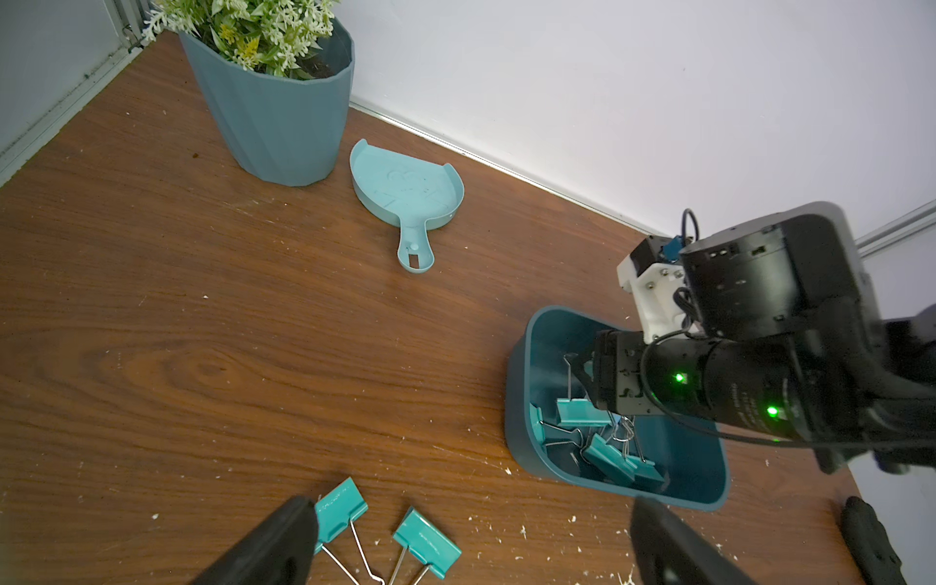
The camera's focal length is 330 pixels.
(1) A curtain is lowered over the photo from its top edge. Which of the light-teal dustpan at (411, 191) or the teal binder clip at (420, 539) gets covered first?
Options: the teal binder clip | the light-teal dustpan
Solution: the light-teal dustpan
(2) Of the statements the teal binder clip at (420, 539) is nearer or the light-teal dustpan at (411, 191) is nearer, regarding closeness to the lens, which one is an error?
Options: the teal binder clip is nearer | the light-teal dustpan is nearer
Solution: the light-teal dustpan is nearer
